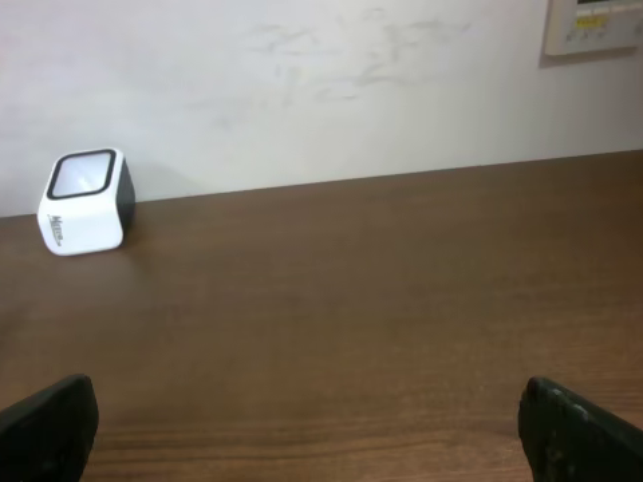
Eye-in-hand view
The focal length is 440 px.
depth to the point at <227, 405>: 0.301 meters.
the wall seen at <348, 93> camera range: 0.567 meters.
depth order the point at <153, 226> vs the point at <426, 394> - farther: The point at <153, 226>.
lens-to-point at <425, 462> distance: 0.255 meters.
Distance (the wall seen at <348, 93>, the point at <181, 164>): 0.250 meters.
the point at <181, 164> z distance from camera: 0.603 meters.
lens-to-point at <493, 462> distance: 0.253 meters.
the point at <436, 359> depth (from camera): 0.323 meters.
